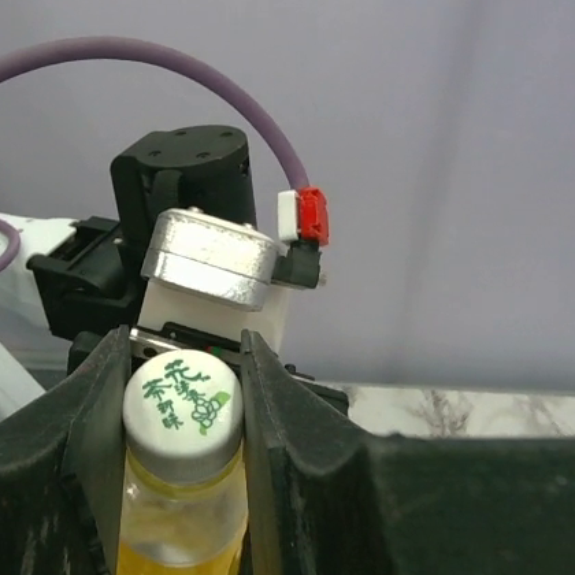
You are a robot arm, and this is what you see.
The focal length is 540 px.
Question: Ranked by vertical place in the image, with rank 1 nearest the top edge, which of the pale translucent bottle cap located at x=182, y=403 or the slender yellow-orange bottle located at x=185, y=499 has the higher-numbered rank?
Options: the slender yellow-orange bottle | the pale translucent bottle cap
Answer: the slender yellow-orange bottle

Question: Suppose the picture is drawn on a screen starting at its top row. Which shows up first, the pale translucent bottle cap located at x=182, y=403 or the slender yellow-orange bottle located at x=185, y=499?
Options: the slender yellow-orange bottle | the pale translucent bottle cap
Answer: the pale translucent bottle cap

